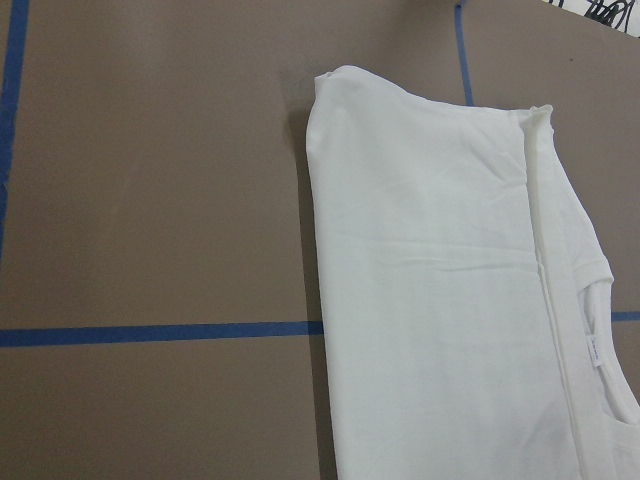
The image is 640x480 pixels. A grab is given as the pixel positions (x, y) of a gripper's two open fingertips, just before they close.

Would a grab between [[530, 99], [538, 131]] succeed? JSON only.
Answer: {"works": true}

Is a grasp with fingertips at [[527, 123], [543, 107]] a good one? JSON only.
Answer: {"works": true}

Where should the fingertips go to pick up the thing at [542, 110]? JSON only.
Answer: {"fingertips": [[524, 113], [558, 129]]}

